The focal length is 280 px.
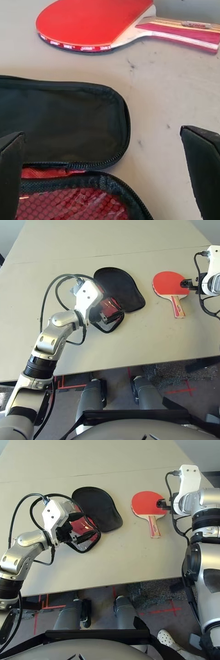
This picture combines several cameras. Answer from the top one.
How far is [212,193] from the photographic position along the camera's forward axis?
0.093 m

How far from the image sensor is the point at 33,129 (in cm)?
21.8

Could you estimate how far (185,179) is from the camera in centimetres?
19.6

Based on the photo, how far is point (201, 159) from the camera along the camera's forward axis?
4.03 inches

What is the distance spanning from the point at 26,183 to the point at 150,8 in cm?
27.2

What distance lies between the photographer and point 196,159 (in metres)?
0.107

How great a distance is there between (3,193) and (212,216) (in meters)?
0.070

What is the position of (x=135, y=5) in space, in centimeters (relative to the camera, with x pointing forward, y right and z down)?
(36.3, 3.2, -13.3)

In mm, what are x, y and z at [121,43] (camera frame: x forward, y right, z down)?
(307, 12, -72)

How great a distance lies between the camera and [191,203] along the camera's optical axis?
18.3 centimetres

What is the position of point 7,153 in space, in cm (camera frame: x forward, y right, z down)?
(9.7, -3.7, 1.6)

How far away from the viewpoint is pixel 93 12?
35.6 centimetres

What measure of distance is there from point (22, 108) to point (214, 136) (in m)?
0.177

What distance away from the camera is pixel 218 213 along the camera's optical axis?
88 millimetres

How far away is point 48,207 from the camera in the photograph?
165 millimetres

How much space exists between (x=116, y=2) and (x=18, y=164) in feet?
1.036
